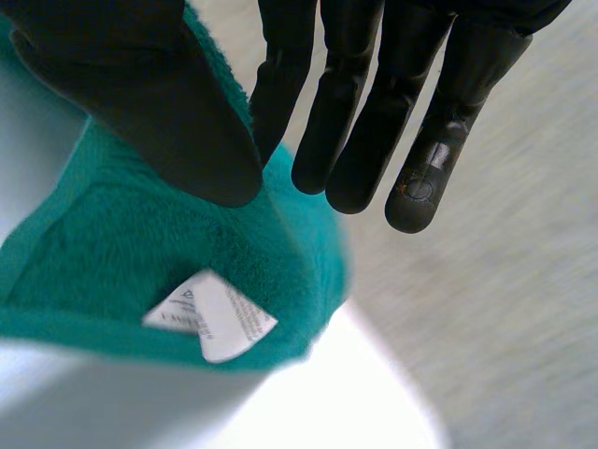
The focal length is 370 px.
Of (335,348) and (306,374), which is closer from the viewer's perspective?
(306,374)

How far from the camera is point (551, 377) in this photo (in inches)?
21.94

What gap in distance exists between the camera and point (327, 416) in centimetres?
51.4

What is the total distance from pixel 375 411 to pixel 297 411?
229 millimetres

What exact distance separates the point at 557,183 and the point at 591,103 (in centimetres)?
11.7

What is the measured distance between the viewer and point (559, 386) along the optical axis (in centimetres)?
55.5

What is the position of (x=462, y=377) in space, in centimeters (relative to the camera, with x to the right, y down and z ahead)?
(27.3, 25.6, 60.0)

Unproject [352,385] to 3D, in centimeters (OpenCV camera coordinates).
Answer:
(9.8, 28.4, 63.3)

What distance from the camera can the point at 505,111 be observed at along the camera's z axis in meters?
0.546

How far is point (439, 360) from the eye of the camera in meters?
0.610

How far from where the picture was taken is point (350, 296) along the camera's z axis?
649 mm

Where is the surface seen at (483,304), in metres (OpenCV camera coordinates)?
(0.298, 0.132, 0.580)

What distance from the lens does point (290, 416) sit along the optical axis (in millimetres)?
452

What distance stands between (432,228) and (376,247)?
96 millimetres

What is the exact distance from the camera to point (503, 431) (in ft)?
1.924

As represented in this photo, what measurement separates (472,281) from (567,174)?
0.674 feet

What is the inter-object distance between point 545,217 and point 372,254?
0.263 metres

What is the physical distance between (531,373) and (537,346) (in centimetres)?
4.5

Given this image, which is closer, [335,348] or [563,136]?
[563,136]

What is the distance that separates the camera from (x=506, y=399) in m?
0.581
